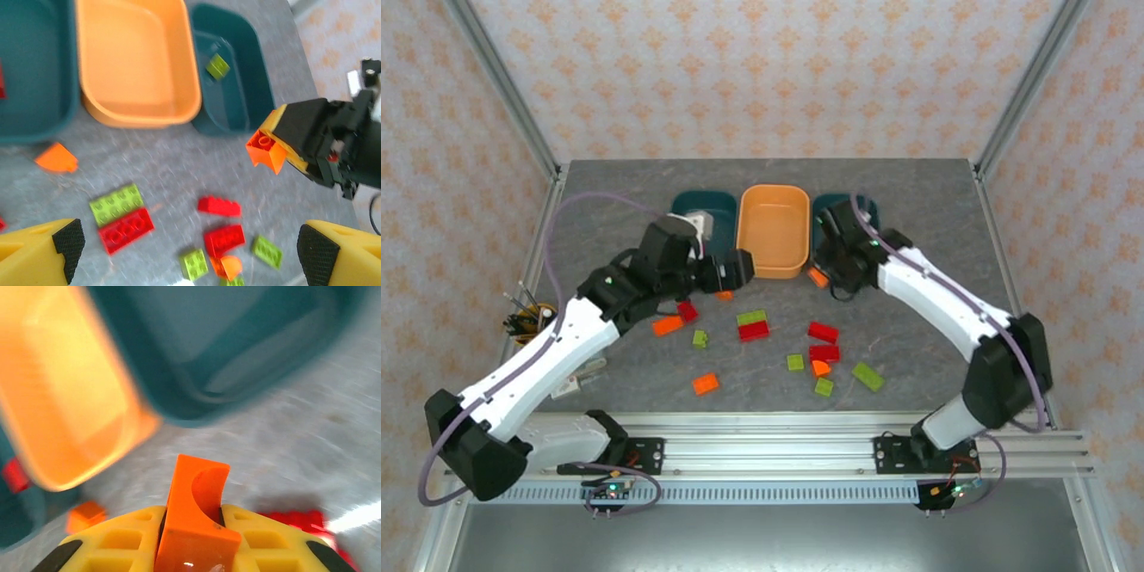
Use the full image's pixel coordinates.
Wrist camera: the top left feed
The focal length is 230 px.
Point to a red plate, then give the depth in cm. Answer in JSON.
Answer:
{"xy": [125, 229], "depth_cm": 29.3}

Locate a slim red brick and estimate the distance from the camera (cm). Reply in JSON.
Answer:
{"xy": [219, 205], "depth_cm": 35.7}

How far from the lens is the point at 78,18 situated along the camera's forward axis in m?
0.281

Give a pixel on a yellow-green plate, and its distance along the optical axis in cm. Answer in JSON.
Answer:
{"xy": [116, 203], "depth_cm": 30.4}

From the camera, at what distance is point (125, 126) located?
0.327 meters

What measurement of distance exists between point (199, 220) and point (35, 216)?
0.726 ft

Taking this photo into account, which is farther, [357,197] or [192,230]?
[357,197]

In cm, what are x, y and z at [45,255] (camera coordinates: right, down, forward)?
(-4.3, 3.4, 7.0)

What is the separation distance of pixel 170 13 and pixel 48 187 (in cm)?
33.0

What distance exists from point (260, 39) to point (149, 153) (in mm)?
433

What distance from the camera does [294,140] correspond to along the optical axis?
215 mm

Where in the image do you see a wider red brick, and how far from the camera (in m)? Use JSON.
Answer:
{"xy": [225, 240], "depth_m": 0.364}

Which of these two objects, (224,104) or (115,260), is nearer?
(115,260)

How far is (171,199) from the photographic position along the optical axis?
13.99 inches

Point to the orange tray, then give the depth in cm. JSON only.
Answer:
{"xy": [136, 59], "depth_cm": 38.3}

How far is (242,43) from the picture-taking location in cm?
48.8

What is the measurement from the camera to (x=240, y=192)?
0.426m

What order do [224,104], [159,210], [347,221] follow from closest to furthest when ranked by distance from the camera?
1. [159,210]
2. [224,104]
3. [347,221]

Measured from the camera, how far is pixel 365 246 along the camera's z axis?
0.069 m

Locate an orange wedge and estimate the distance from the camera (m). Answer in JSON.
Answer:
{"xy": [57, 159], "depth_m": 0.263}

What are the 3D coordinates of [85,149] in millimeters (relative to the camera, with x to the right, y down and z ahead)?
(-136, 8, 310)

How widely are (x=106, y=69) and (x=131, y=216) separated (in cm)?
21.7

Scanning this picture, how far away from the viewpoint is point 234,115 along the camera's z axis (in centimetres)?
46.4
